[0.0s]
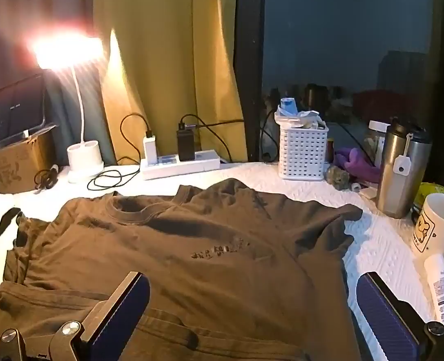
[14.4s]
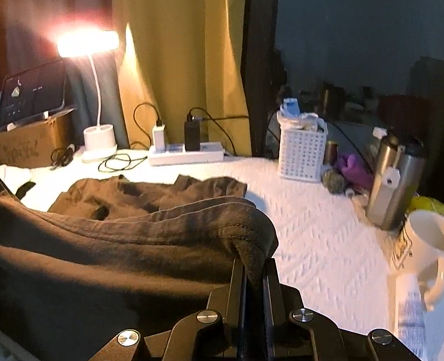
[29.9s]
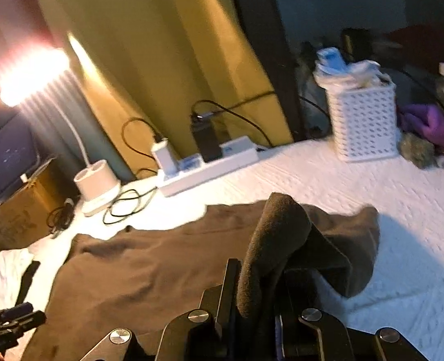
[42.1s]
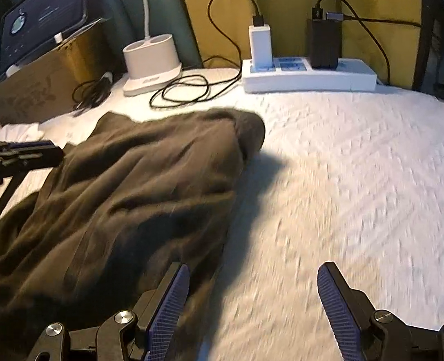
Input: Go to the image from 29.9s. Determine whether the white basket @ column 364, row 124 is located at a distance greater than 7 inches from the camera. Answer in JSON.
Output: {"estimate": true}
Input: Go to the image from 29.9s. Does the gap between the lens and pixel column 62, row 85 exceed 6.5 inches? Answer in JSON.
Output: {"estimate": true}
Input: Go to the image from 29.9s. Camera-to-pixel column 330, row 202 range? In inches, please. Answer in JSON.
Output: {"estimate_in": 11.8}
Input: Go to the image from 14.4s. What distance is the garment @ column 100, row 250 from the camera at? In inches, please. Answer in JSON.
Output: {"estimate_in": 5.8}
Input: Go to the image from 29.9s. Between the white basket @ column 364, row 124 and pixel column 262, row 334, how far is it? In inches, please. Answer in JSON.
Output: {"estimate_in": 13.0}
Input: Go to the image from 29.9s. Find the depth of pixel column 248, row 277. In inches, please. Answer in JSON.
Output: {"estimate_in": 3.4}
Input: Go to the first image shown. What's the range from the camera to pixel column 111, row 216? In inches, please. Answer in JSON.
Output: {"estimate_in": 16.2}
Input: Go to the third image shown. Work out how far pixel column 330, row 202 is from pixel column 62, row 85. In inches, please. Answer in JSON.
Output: {"estimate_in": 20.4}
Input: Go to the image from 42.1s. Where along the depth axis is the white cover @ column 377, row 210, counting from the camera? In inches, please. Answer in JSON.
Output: {"estimate_in": 6.5}
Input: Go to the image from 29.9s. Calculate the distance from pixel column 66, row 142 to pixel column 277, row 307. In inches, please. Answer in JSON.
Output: {"estimate_in": 23.1}
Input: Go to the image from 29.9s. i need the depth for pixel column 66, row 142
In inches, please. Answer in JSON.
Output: {"estimate_in": 19.8}
